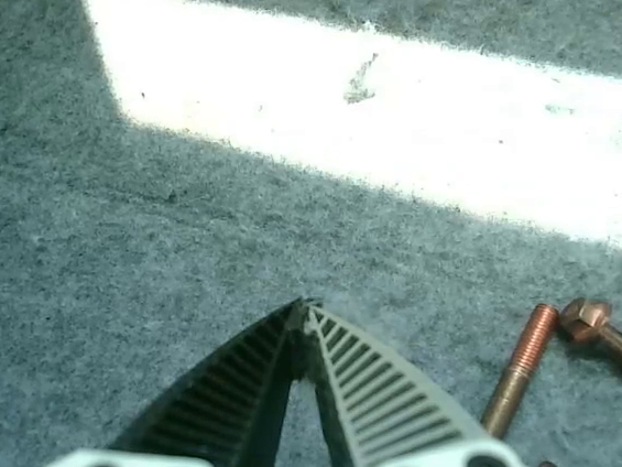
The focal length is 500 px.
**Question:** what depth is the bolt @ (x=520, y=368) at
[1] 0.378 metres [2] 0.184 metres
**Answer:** 2

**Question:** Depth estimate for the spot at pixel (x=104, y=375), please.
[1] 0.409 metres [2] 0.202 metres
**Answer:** 2

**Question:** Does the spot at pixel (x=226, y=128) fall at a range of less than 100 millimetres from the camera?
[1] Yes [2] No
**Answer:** 2

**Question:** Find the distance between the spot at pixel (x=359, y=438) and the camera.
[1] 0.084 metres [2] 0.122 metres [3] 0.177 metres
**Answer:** 1

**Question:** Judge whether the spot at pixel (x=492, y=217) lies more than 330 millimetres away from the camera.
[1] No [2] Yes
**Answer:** 1

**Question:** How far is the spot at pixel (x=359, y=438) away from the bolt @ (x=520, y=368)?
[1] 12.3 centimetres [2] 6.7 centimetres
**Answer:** 1

